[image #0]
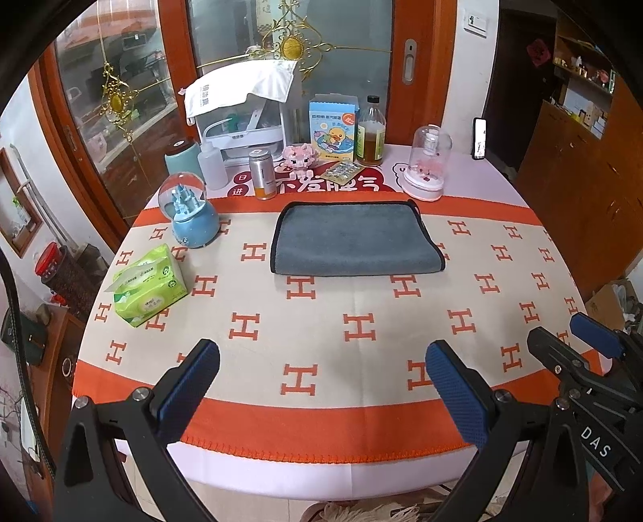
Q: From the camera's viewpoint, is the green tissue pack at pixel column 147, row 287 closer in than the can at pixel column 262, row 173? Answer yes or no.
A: yes
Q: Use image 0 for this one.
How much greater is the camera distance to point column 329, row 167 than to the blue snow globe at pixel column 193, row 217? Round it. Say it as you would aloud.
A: eight inches
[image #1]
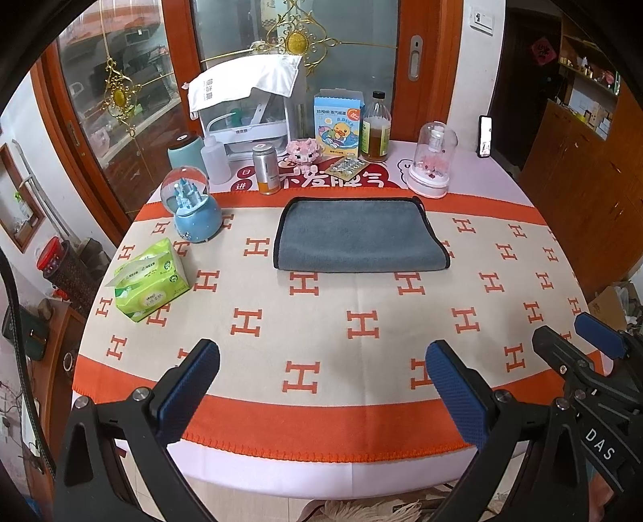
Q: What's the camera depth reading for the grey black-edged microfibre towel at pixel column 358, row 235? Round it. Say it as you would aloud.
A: eighteen inches
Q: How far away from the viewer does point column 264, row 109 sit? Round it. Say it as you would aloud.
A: twenty-one inches
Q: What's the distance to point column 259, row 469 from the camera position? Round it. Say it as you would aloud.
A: nine inches
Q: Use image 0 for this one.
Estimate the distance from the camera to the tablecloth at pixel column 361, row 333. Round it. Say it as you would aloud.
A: fourteen inches
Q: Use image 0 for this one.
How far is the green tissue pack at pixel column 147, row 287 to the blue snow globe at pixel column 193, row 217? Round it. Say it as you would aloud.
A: six inches
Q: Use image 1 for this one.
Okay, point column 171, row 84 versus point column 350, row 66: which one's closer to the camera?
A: point column 350, row 66
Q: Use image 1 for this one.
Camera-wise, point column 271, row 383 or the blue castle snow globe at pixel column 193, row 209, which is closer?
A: point column 271, row 383
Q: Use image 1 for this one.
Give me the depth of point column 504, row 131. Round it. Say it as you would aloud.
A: eighty-three inches
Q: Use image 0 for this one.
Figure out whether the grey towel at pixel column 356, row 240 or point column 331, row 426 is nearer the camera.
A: point column 331, row 426
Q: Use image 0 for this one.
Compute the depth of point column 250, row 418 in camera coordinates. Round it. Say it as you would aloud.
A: eleven inches
